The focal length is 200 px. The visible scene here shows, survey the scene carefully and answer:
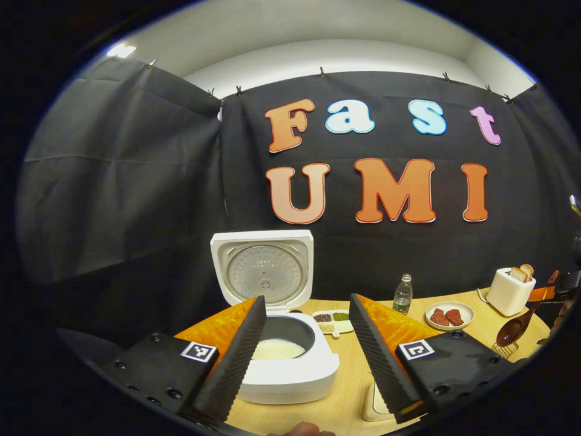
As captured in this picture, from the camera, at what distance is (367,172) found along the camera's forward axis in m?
0.765

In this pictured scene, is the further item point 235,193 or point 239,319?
point 235,193

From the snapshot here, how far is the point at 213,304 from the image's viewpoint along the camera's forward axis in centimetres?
88.4

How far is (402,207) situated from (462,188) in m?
0.317

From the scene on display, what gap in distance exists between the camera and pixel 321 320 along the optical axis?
61.2cm

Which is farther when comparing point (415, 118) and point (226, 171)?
point (226, 171)

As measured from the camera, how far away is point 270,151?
95.6 centimetres

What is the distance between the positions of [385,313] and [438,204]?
794mm

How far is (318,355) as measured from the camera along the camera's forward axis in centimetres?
28.6

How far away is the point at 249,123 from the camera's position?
99.4 centimetres

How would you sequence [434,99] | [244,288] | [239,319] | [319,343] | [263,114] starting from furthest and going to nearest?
[263,114] > [434,99] > [244,288] > [319,343] > [239,319]

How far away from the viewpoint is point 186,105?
788mm

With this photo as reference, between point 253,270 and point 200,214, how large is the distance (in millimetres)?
595

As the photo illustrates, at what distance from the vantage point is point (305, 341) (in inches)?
15.56

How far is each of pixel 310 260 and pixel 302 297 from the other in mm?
128

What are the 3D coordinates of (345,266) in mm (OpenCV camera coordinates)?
(252, 255, 835)

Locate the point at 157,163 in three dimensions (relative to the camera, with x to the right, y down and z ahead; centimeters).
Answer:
(-58.1, -26.7, 65.8)
